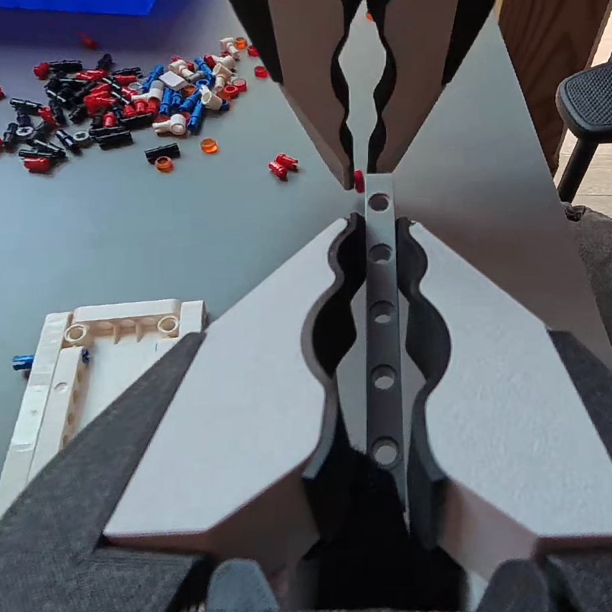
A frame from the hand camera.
Prompt: As seen in the photo, which lies farther from the camera: point column 186, row 2 or point column 161, row 331?
Response: Point column 186, row 2.

Prompt: Find the depth of point column 223, row 59.
Response: 31.8 cm.

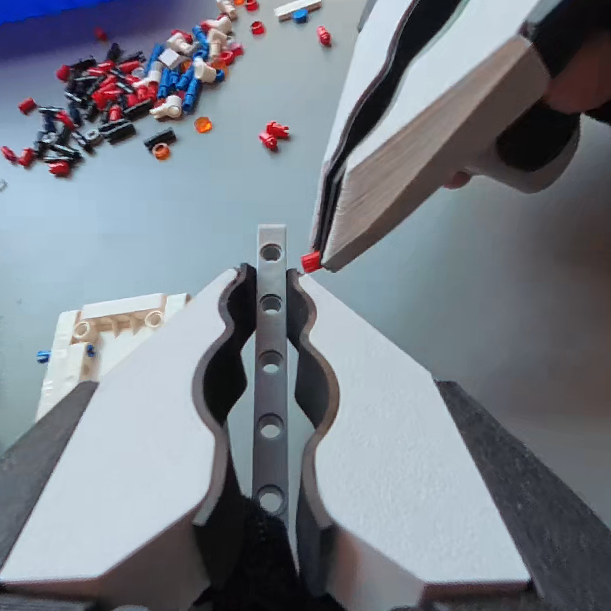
Prompt: As seen in the photo, which lies farther from the camera: point column 127, row 0 or point column 587, row 536?
Response: Point column 127, row 0.

Prompt: Find the depth of point column 373, row 560.
Response: 6.6 cm.

